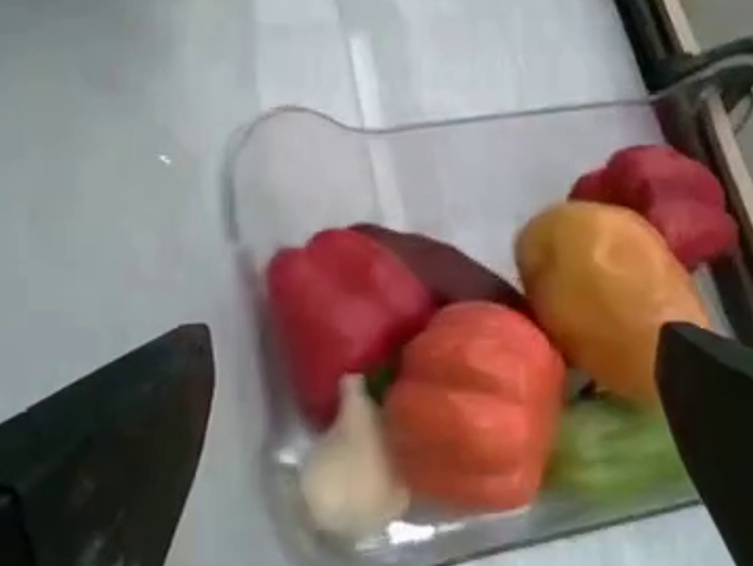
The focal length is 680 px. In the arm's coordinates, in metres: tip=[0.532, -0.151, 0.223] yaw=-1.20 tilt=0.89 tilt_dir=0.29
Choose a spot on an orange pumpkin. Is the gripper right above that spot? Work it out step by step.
Orange pumpkin: at (474, 409)
Going straight down, the gripper lands at: (350, 515)
Offset right in the picture ≈ 0.038 m
Offset up in the picture ≈ 0.029 m
Picture right, in the arm's axes = (cos(yaw), sin(yaw)) = (cos(-1.20), sin(-1.20)) = (0.362, -0.932)
Picture up, in the arm's axes = (-sin(yaw), cos(yaw)) = (0.932, 0.362)
Move = offset right × picture right + offset up × picture up = 0.038 × (0.362, -0.932) + 0.029 × (0.932, 0.362) = (0.041, -0.025) m
New position = tip + move = (0.532, -0.151) + (0.041, -0.025) = (0.573, -0.176) m
Length of the move = √(0.041² + (-0.025)²) = 0.048 m
Lined up (within 0.02 m)? 0.048 ≥ 0.02, so no
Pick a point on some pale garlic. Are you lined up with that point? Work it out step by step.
Pale garlic: at (348, 457)
Going straight down, the gripper lands at: (350, 515)
Offset right in the picture ≈ -0.003 m
Offset up in the picture ≈ 0.018 m
Picture right, in the arm's axes = (cos(yaw), sin(yaw)) = (cos(-1.20), sin(-1.20)) = (0.362, -0.932)
Picture up, in the arm's axes = (-sin(yaw), cos(yaw)) = (0.932, 0.362)
Move = offset right × picture right + offset up × picture up = -0.003 × (0.362, -0.932) + 0.018 × (0.932, 0.362) = (0.016, 0.009) m
New position = tip + move = (0.532, -0.151) + (0.016, 0.009) = (0.548, -0.142) m
Length of the move = √(0.016² + 0.009²) = 0.018 m
Lined up (within 0.02 m)? 0.018 < 0.02, so yes
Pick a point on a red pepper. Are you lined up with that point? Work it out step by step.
Red pepper: at (337, 312)
Going straight down, the gripper lands at: (350, 515)
Offset right in the picture ≈ -0.009 m
Offset up in the picture ≈ 0.068 m
Picture right, in the arm's axes = (cos(yaw), sin(yaw)) = (cos(-1.20), sin(-1.20)) = (0.362, -0.932)
Picture up, in the arm's axes = (-sin(yaw), cos(yaw)) = (0.932, 0.362)
Move = offset right × picture right + offset up × picture up = -0.009 × (0.362, -0.932) + 0.068 × (0.932, 0.362) = (0.060, 0.033) m
New position = tip + move = (0.532, -0.151) + (0.060, 0.033) = (0.592, -0.118) m
Length of the move = √(0.060² + 0.033²) = 0.068 m
Lined up (within 0.02 m)? 0.068 ≥ 0.02, so no
